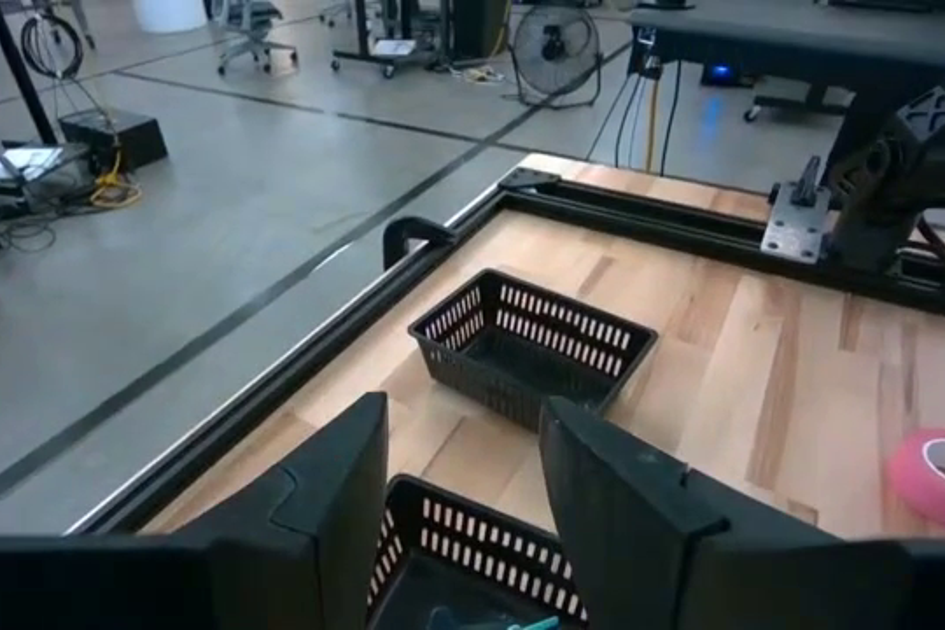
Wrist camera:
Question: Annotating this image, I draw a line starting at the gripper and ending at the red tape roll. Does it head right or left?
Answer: Right.

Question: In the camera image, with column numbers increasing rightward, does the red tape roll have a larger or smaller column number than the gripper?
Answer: Larger.

